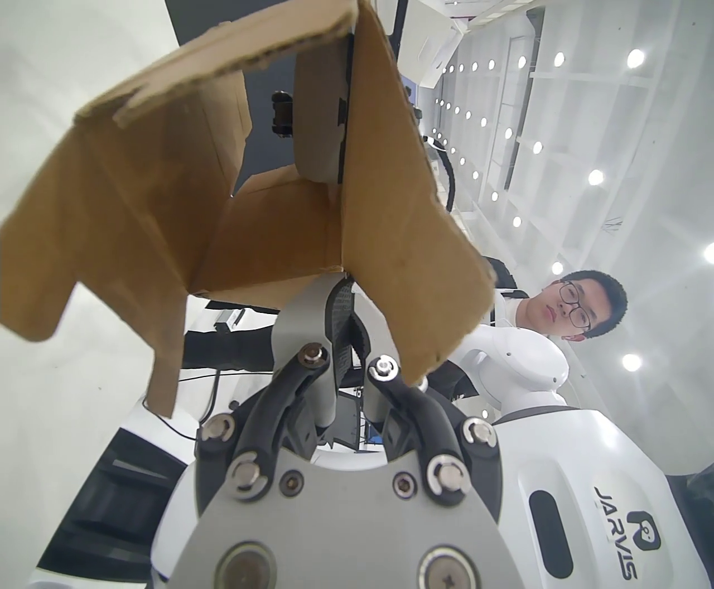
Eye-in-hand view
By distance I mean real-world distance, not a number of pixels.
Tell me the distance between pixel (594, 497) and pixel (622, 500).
roughly 2.7 centimetres
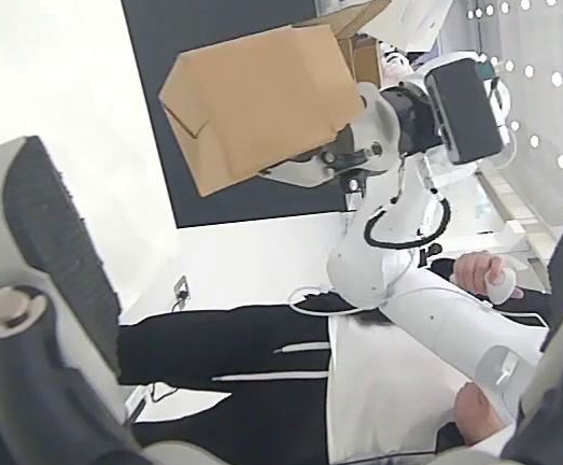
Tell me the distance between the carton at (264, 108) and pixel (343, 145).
roughly 8.0 centimetres
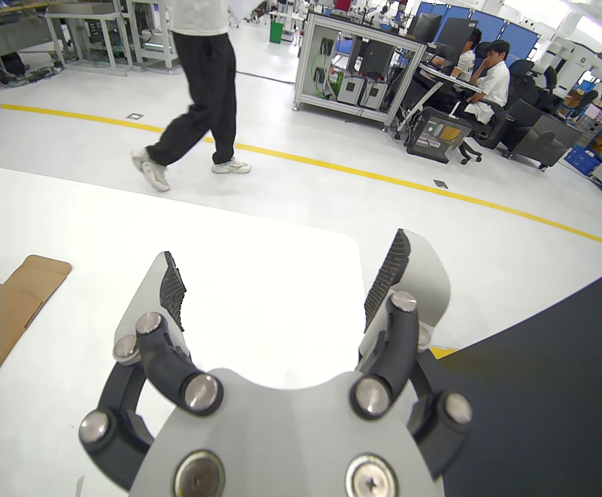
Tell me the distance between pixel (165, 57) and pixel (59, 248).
roughly 341.5 centimetres
